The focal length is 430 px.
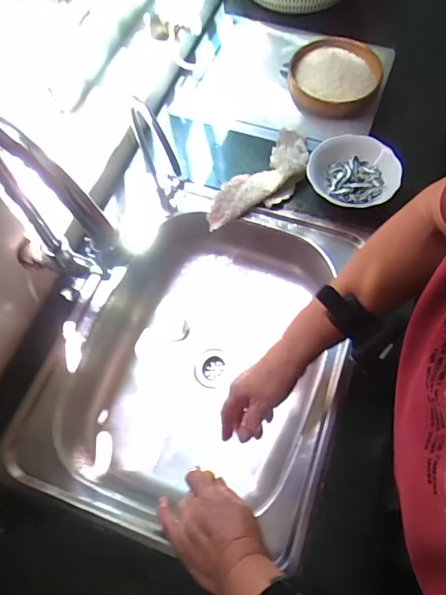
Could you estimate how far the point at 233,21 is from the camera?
32.81 inches

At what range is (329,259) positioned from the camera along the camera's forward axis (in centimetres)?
65.5

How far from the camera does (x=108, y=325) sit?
0.721 m

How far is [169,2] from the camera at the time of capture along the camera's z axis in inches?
35.60

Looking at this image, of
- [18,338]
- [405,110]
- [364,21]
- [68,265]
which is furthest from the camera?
[405,110]

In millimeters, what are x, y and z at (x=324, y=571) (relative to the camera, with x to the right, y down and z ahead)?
(117, 314, 497)

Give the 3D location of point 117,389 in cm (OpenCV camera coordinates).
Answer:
(-16.6, 14.5, 69.9)

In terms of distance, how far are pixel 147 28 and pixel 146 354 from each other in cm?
59.8

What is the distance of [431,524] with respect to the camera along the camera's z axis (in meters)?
0.267

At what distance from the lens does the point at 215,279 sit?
758mm

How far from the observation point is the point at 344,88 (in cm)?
69.5

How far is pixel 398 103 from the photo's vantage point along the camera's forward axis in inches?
64.30

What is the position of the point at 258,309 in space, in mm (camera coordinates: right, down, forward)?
(62, 21, 742)

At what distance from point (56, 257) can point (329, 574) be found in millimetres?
488

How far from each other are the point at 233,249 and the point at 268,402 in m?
0.332

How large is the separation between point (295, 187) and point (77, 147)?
0.412 m

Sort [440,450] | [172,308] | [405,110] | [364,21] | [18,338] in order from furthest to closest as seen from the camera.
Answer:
[405,110] > [364,21] > [172,308] > [18,338] > [440,450]

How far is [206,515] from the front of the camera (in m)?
0.476

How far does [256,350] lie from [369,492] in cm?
28.3

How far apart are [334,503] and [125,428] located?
0.325 metres

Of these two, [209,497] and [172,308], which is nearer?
[209,497]

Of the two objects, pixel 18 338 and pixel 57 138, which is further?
pixel 57 138

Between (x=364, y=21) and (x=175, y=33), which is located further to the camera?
(x=364, y=21)
